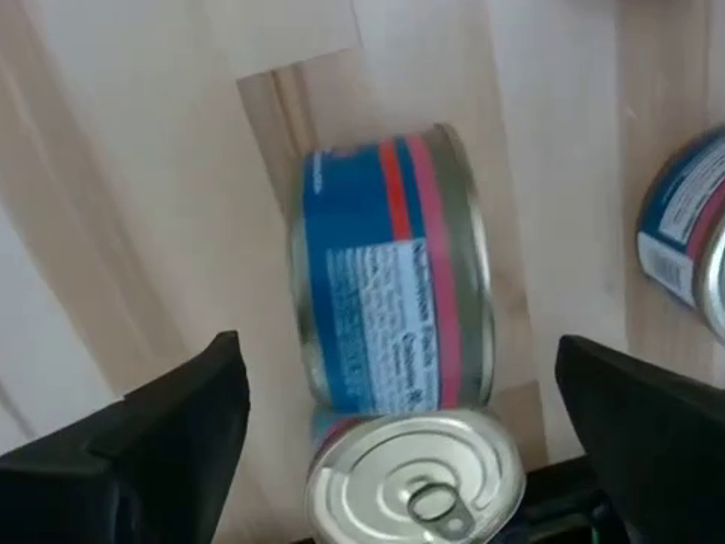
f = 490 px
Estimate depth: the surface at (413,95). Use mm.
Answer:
167 millimeters
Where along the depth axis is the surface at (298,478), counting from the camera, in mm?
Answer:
226 millimeters
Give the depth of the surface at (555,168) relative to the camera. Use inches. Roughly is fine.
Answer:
7 inches
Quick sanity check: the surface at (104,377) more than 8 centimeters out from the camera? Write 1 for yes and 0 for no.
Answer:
1
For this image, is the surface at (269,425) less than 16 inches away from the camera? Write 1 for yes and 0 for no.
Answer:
1
